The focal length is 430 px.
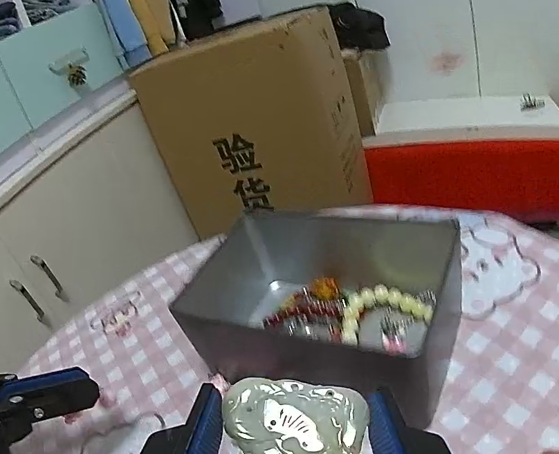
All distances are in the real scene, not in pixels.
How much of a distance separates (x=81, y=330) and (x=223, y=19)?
4.414 feet

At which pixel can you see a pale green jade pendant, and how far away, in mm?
[295,430], 110 mm

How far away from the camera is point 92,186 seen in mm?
893

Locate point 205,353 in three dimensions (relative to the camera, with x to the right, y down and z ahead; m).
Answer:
(-0.044, 0.074, 0.242)

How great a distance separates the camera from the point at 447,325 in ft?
0.654

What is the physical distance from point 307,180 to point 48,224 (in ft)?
1.940

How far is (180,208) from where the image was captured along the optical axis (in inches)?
46.18

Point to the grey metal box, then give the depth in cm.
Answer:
(425, 351), 16.1 cm

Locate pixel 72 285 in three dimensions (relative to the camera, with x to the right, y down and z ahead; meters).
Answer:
(-0.436, 0.110, 0.823)

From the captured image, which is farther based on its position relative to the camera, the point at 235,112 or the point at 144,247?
the point at 144,247

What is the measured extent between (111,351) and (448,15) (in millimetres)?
1446

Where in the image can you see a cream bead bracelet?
(384, 303)

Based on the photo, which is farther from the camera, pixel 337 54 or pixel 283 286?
pixel 337 54

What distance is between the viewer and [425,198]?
1.304 meters

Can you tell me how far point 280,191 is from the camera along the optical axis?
41.24 inches

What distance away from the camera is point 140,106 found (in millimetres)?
1007

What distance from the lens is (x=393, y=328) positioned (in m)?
0.251

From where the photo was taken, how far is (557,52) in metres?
1.176

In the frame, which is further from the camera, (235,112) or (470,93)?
(470,93)

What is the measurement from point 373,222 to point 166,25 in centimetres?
112.2
